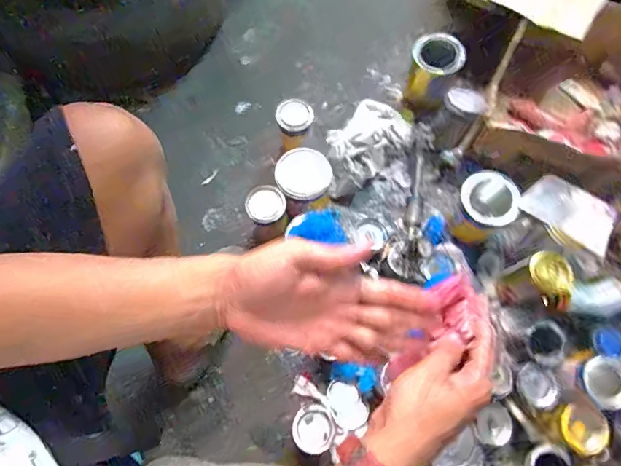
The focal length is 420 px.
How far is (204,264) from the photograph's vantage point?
0.357m

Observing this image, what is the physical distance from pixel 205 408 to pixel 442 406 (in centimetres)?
55.6

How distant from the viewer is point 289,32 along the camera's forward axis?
3.460 ft

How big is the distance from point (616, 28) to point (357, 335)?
95.9 cm

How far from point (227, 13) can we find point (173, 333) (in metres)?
0.902

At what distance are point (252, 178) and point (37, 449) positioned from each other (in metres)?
0.657

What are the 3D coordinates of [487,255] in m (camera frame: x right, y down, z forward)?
(0.350, 0.045, 0.824)

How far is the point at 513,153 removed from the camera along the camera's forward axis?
0.869 metres

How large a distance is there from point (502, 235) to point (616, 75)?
448 mm

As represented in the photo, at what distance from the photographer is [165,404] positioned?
75.7 centimetres

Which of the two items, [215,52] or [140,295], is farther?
[215,52]

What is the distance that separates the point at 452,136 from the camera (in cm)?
85.9

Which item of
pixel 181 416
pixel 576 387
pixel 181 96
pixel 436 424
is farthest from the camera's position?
pixel 181 96

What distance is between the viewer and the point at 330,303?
1.141ft

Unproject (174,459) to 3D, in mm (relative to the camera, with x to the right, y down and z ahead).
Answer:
(-237, 396, 726)

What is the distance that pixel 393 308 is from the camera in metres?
0.349

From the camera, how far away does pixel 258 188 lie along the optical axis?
77.9cm

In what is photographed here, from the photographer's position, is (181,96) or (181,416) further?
(181,96)

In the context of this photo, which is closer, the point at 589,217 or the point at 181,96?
the point at 589,217

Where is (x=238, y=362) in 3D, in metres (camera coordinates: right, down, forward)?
(-0.137, 0.247, 0.796)

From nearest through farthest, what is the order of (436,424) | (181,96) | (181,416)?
(436,424) < (181,416) < (181,96)

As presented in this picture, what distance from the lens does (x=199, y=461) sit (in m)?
0.728

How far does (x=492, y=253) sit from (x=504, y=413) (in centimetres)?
29.1
